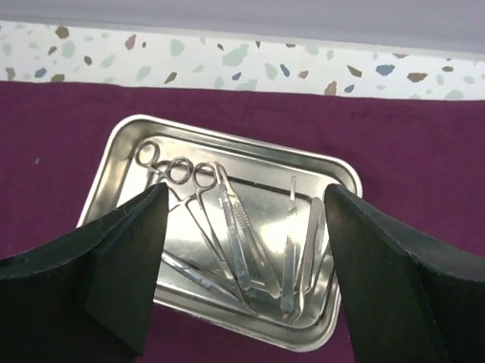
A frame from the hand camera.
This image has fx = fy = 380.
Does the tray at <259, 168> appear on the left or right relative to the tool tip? Right
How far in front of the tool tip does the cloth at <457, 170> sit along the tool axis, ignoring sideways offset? About 126 mm
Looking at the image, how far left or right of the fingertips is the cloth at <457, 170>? Right: 195 mm
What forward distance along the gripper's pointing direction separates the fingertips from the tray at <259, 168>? About 143 mm
